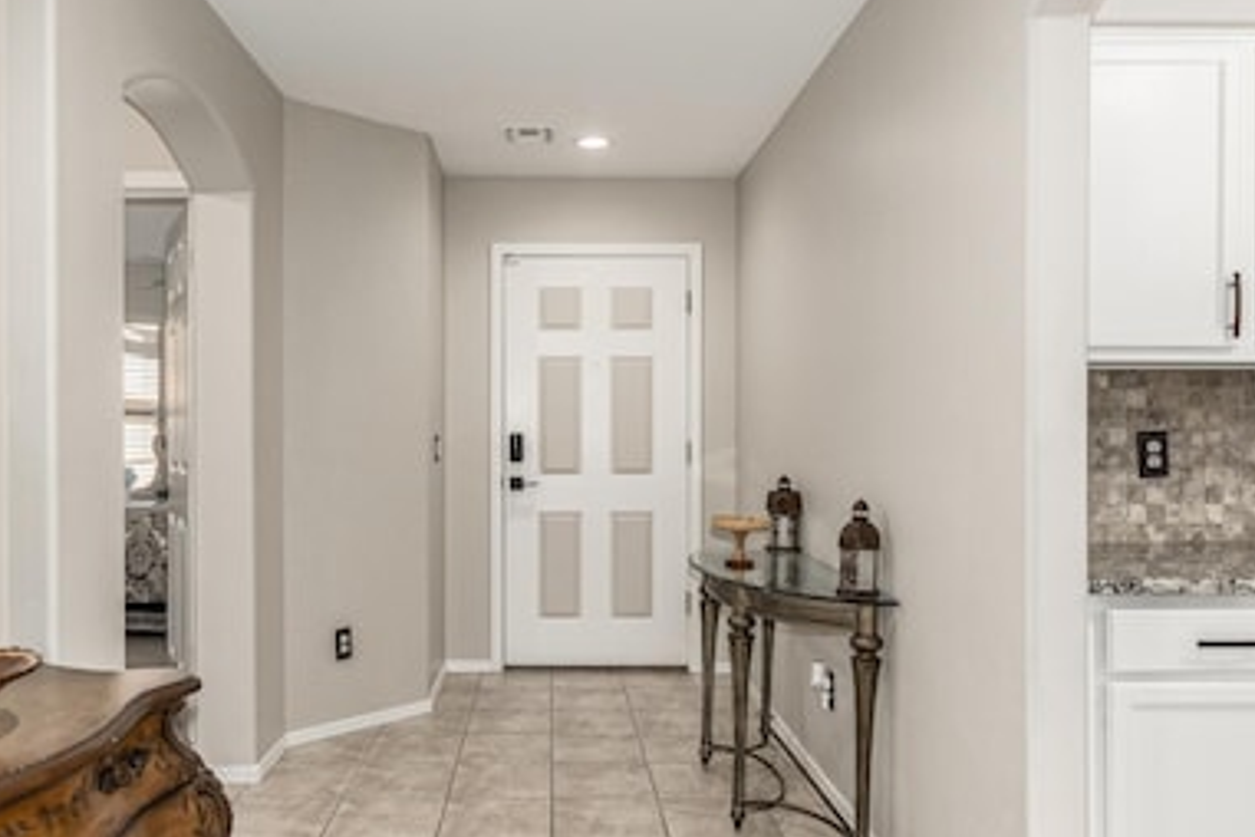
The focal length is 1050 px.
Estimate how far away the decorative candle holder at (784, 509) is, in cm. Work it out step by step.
Edge pixels: (783, 474), (783, 551)
True size ≈ 28.2 cm
Apparent size = 551 - 474 = 77 px
Depth = focal length · true size / apparent size = 1050 · 28.2 / 77 = 384.5 cm
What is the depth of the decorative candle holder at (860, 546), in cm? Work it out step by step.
Edge pixels: (860, 498), (860, 594)
True size ≈ 27.4 cm
Apparent size = 594 - 498 = 96 px
Depth = focal length · true size / apparent size = 1050 · 27.4 / 96 = 299.7 cm
